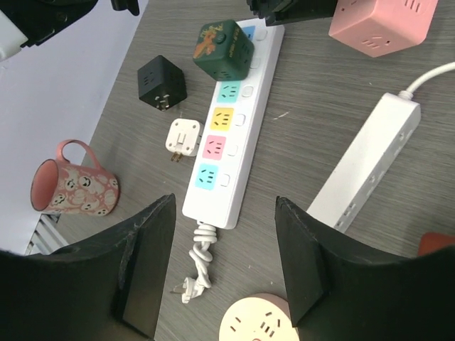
Would shoving the pink ghost mug leftward bring it closer to the middle of the picture?
Answer:
no
Suppose the black adapter near (160, 78) and the pink ghost mug switched positions. On which side of the pink ghost mug would the black adapter near (160, 78) then be, left or right?
Answer:
left
Which direction should the white adapter near (185, 131) be pushed, toward the camera or away from the camera, so it ends up the same distance from the lens as the power strip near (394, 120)?
Answer:
toward the camera
Suppose the power strip leans over sideways onto the black adapter near (160, 78). Which side of the power strip should be propped, right or left, camera's view?
Answer:
left
As the camera sees it, on which side, left or right, is the power strip free to be touched without a sideways swipe also catching the white adapter near (185, 131)?
Answer:
right
